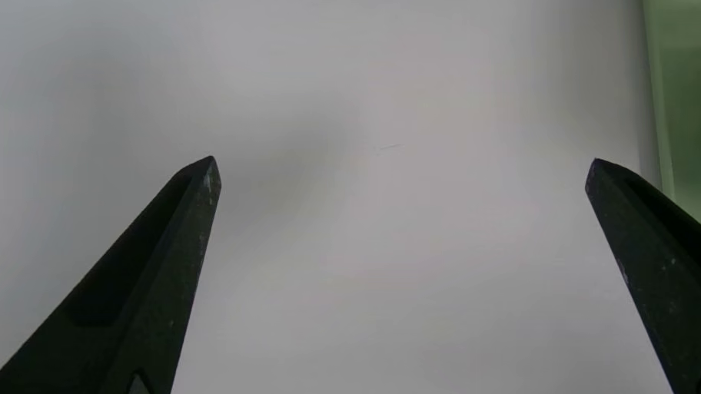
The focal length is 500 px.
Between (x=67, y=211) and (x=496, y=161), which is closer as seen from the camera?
(x=496, y=161)

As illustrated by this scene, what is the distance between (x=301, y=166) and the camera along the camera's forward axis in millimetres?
291

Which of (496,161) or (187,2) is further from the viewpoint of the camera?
(187,2)

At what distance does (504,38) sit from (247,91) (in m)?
0.154

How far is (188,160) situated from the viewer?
0.977 feet

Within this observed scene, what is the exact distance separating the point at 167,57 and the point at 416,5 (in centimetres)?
15.3

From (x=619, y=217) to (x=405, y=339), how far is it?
0.191 meters

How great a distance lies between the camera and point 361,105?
11.42 inches

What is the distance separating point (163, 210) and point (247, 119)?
20.2 cm

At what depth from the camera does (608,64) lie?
278 mm

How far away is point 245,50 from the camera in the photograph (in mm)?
299

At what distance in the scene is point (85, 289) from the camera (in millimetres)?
82

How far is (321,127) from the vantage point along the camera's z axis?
0.956 feet

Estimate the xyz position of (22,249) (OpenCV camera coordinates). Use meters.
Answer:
(-0.198, 0.032, 0.304)

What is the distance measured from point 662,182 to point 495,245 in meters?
0.099

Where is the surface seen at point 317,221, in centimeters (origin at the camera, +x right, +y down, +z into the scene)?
(-1.9, 1.4, 28.8)

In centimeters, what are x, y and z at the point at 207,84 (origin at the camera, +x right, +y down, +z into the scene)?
(-8.6, -6.8, 30.0)

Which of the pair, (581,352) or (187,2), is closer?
(581,352)

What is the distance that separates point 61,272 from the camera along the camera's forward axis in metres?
0.301

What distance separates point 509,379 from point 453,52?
188mm

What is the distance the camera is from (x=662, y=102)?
0.879 ft
